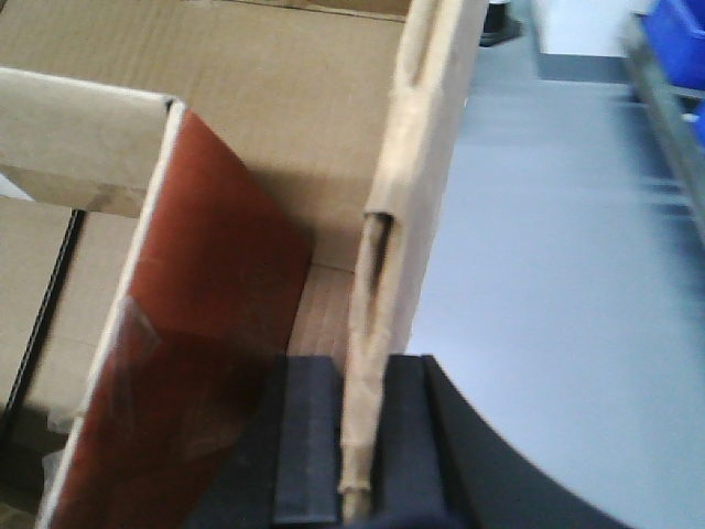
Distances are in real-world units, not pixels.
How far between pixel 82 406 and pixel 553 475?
1157 millimetres

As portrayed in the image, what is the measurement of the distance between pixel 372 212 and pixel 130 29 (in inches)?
12.01

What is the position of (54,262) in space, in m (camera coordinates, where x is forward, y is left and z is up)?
(0.289, 0.156, -0.009)

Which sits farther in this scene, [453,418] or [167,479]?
[167,479]

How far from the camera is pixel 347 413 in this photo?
8.9 cm

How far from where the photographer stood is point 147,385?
0.511 ft

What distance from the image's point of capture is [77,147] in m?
0.219

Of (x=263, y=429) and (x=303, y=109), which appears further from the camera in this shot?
(x=303, y=109)

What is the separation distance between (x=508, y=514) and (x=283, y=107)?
0.267 metres

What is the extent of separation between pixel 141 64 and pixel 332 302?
0.174m

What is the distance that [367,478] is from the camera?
0.274 ft

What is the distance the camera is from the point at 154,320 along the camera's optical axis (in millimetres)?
155

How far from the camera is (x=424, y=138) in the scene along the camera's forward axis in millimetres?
101

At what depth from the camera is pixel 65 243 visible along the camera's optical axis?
0.291 meters

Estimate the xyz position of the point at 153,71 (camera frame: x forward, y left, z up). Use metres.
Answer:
(0.292, 0.105, 0.093)

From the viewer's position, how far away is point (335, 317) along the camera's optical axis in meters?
0.277

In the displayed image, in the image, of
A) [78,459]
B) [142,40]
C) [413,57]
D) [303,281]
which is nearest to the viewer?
[413,57]

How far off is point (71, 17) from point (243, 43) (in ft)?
0.391

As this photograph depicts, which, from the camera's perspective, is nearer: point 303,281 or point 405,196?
point 405,196

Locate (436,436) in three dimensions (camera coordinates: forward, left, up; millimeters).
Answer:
(85, -13, -30)

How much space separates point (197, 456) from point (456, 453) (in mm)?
144

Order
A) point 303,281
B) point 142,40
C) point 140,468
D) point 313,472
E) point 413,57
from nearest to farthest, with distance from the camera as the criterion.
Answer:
1. point 313,472
2. point 413,57
3. point 140,468
4. point 303,281
5. point 142,40

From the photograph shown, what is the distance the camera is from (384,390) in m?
0.094
